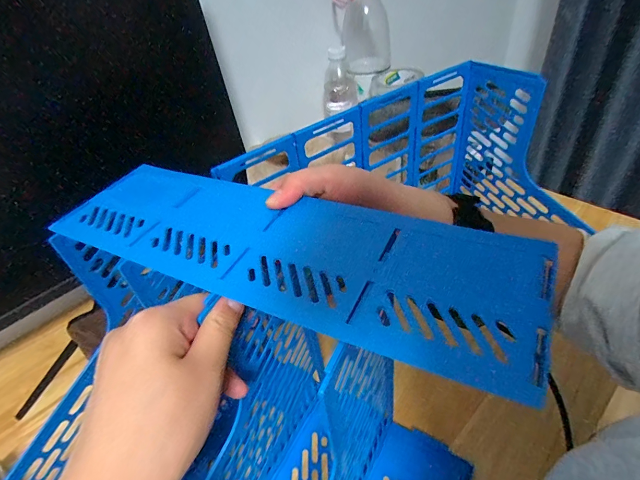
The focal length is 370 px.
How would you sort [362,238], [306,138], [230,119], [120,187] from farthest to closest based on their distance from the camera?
1. [230,119]
2. [306,138]
3. [120,187]
4. [362,238]

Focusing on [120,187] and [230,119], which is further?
[230,119]

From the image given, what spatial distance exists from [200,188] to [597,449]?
31.6cm

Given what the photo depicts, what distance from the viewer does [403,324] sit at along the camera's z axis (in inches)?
6.74

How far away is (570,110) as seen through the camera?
26.94 inches

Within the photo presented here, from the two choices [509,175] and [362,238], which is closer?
[362,238]

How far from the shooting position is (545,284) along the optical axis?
175 mm

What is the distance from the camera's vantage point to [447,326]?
16.8cm

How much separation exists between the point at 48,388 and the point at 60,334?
0.09 metres

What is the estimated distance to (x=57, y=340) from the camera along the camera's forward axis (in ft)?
1.67

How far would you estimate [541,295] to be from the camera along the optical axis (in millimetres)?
172

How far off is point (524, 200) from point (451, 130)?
123 mm

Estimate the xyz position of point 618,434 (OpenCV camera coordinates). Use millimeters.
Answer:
(171, 112, 210)

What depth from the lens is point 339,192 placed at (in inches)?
10.00

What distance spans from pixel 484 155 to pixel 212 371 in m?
0.41

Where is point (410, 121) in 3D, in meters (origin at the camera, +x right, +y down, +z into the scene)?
(0.102, -0.134, 0.413)

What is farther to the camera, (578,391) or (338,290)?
(578,391)

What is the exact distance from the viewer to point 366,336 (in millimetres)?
169

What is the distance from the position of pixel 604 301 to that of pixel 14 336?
2.304ft

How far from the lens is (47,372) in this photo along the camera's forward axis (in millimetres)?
475

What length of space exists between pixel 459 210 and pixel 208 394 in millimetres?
222

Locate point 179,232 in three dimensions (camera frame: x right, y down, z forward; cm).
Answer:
(-9.5, -0.5, 24.8)

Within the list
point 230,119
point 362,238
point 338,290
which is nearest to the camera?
point 338,290
